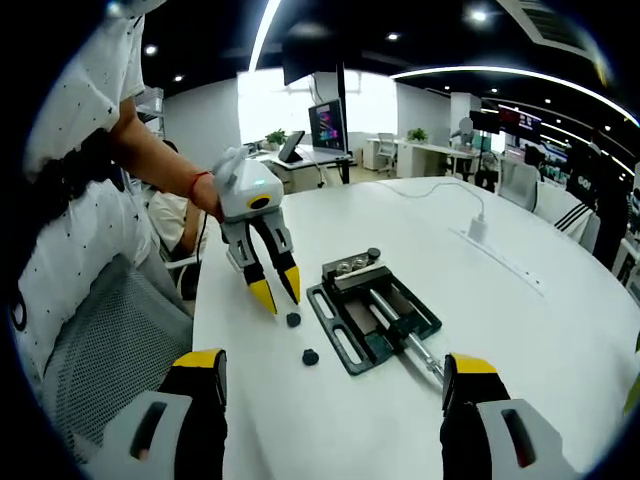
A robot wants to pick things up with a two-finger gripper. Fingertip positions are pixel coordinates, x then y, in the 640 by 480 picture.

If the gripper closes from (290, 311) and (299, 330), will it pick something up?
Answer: Yes

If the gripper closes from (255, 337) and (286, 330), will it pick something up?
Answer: No

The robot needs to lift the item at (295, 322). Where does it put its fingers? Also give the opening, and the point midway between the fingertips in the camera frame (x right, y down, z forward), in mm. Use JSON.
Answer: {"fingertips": [[288, 306], [298, 337]], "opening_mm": 56, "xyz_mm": [-47, 86, 264]}

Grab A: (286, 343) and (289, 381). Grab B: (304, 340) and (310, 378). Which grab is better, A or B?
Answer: B

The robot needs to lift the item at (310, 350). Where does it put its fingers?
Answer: [[293, 361], [328, 354]]

